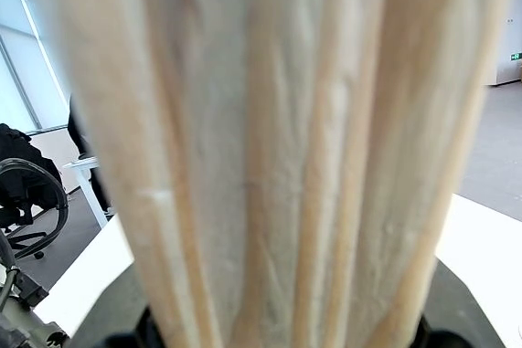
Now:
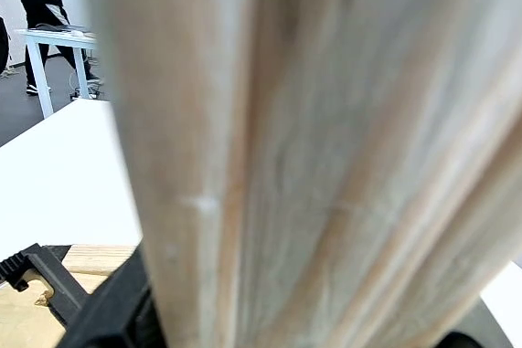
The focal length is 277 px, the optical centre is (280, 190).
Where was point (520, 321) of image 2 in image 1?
out of view
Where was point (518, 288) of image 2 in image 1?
out of view
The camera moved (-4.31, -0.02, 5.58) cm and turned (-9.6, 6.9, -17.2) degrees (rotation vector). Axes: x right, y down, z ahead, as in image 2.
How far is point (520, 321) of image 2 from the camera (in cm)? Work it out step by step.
Match in image 1: out of view, so can't triangulate
Depth by eye ≈ 25.9 cm
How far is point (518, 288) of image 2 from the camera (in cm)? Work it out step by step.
Match in image 1: out of view, so can't triangulate
Depth by eye ≈ 29.5 cm
